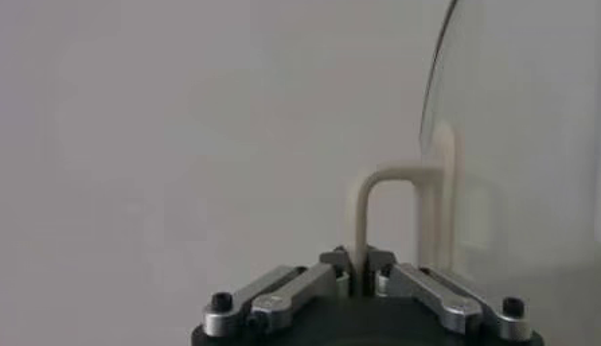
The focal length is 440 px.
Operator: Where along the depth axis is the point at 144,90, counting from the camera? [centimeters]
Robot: 57.8 centimeters
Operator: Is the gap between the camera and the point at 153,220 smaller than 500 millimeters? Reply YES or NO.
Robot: NO
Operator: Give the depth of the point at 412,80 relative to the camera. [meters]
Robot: 0.530 meters
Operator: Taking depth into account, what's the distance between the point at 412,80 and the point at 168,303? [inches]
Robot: 17.9 inches
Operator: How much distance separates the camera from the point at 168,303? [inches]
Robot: 25.7 inches
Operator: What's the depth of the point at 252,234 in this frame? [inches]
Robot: 24.0 inches
